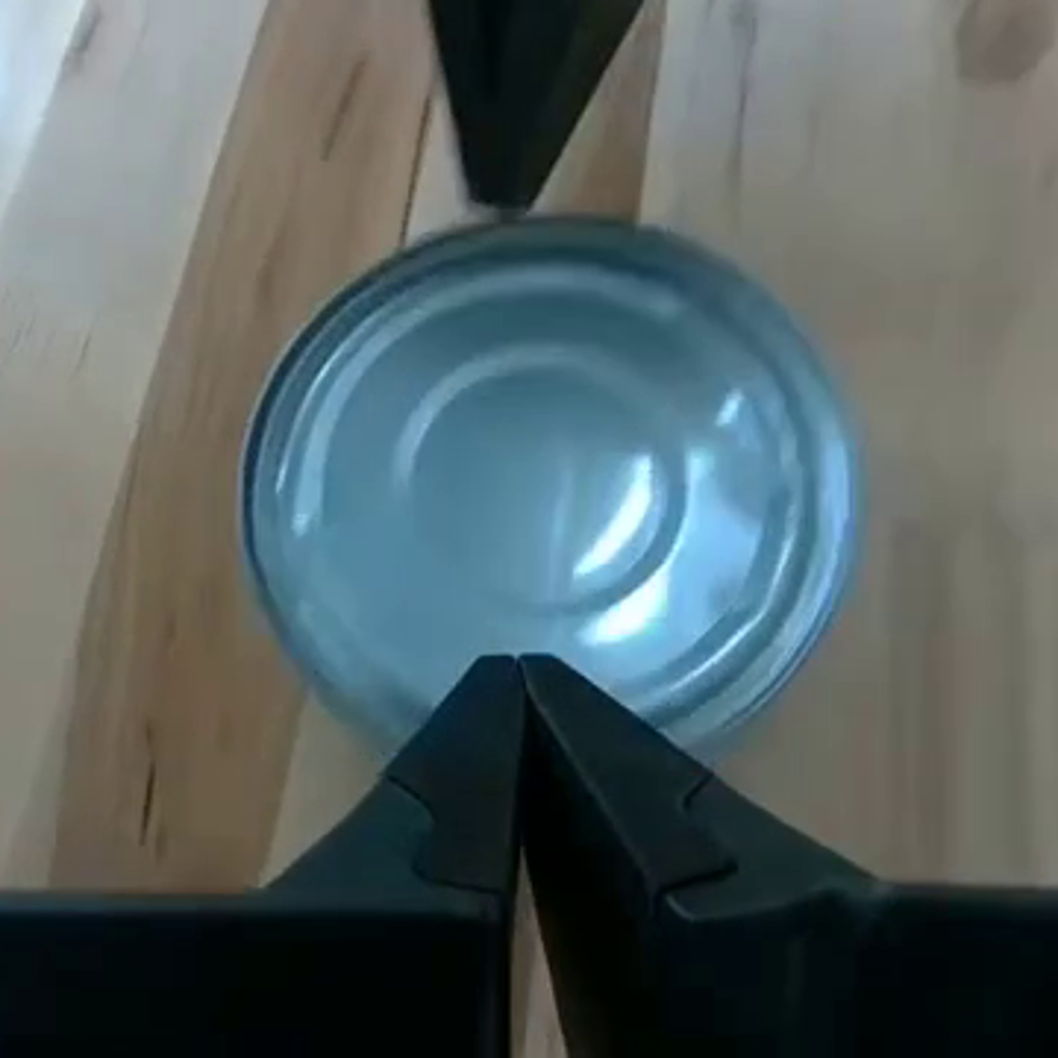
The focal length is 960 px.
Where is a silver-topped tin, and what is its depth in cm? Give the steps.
Position in the image: (553, 454)
Edge pixels: (242, 479), (856, 485)
Span in the image = √((856 − 242)² + (485 − 479)²) = 614 px
Real span ≈ 8.4 cm
Distance from the camera = focal length × real span / span in the image = 960 × 8.4 / 614 = 13.1 cm
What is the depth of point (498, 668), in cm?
10.1
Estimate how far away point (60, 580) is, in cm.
17.3
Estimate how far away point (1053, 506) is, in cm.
15.6
